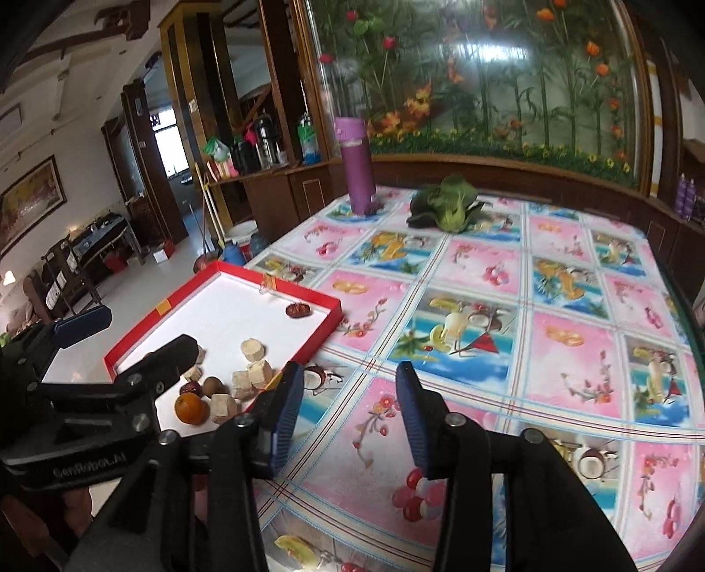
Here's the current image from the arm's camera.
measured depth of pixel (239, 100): 165 cm
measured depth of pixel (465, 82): 87 cm
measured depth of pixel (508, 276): 33 cm
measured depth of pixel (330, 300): 32 cm
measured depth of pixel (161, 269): 248 cm
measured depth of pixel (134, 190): 306 cm
